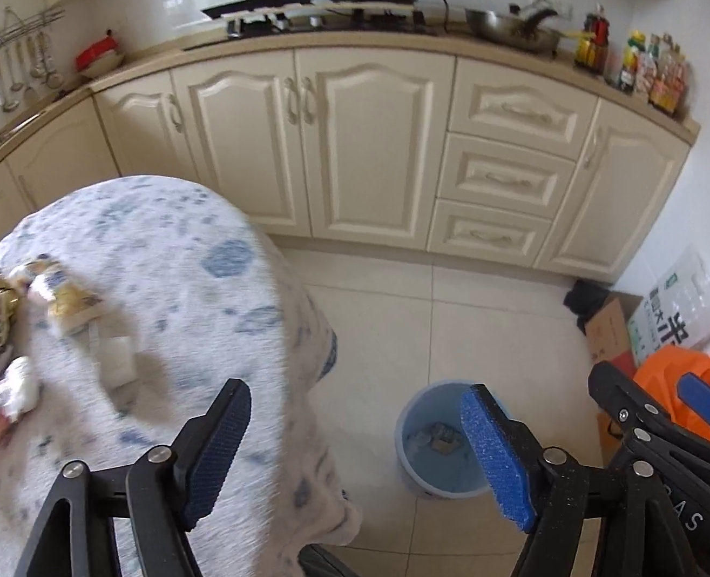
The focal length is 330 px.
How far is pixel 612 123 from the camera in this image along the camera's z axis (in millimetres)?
657

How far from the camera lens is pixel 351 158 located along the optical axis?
940mm

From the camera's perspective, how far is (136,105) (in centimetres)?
83.4

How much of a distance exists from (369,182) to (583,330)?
36.23 inches

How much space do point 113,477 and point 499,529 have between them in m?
0.912

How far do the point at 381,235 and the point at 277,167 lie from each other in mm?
418

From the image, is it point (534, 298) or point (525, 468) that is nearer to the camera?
point (525, 468)

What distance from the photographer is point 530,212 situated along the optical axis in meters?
0.961

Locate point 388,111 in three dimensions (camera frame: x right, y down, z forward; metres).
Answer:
(0.090, -0.475, 0.807)

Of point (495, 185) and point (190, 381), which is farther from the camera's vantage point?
point (495, 185)

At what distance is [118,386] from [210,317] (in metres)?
0.083

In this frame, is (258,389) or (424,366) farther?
(424,366)

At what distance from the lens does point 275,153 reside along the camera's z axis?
959mm

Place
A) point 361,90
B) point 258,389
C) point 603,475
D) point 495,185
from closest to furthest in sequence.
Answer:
point 603,475
point 258,389
point 361,90
point 495,185

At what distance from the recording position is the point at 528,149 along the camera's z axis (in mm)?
806

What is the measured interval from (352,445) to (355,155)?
80.4cm

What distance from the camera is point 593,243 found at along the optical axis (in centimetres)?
99.0

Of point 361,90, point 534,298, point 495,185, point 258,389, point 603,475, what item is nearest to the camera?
point 603,475

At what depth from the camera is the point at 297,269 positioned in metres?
1.203

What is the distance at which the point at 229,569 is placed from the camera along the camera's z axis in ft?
0.374

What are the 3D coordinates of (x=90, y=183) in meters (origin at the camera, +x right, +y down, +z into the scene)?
(-0.987, -0.402, 0.922)

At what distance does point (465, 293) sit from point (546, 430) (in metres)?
0.548

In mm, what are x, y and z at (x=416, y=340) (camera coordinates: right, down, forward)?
(189, 159, 1020)
